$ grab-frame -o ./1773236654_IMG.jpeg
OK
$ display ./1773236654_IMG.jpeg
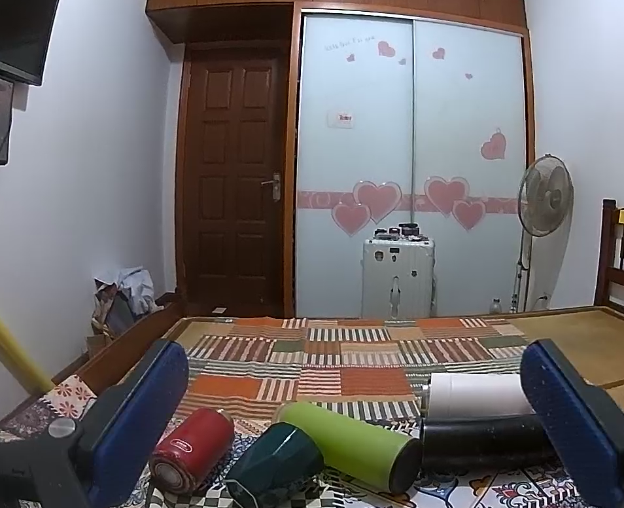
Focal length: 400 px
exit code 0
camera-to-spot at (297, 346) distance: 129 centimetres.
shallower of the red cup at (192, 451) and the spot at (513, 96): The red cup at (192, 451).
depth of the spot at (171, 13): 219 centimetres.
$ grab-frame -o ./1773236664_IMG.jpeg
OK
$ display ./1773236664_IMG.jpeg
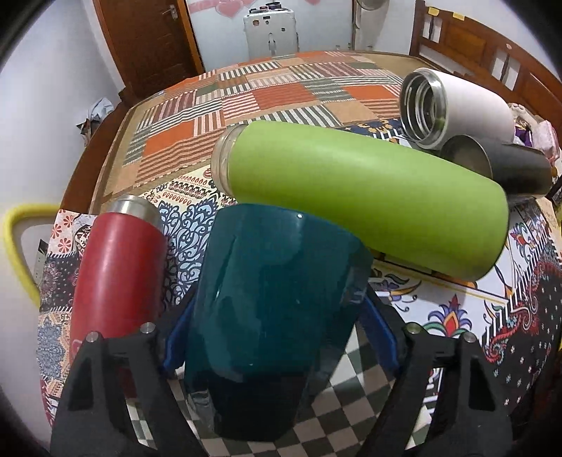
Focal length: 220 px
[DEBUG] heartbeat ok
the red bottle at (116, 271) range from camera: 9 centimetres.
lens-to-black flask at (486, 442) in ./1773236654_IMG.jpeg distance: 36 centimetres.
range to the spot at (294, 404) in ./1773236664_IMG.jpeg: 6 centimetres.
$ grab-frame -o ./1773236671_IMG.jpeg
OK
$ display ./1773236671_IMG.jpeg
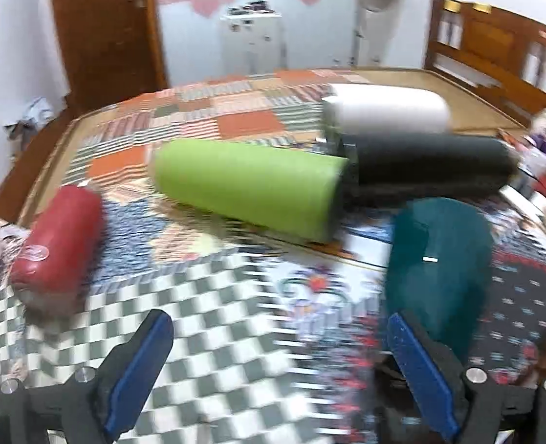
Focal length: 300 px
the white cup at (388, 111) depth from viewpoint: 26 centimetres.
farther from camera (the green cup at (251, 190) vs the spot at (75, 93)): The spot at (75, 93).
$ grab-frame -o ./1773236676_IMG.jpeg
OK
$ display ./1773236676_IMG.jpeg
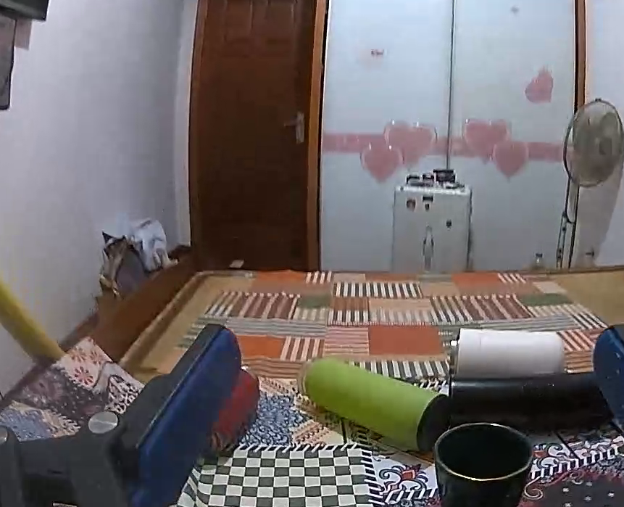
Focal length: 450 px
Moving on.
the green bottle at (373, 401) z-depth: 44 centimetres.
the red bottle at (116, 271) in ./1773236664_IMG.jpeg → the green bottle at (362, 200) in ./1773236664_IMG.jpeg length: 13 centimetres.
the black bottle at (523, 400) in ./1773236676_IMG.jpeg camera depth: 41 centimetres.
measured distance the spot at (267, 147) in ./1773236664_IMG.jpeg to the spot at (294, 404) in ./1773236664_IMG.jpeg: 12 centimetres.
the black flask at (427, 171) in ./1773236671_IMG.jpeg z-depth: 23 centimetres.
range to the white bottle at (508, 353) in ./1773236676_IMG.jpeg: 47 centimetres.
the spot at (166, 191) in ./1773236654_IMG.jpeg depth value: 290 centimetres.
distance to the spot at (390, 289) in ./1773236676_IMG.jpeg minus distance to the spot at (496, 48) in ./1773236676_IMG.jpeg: -65 centimetres.
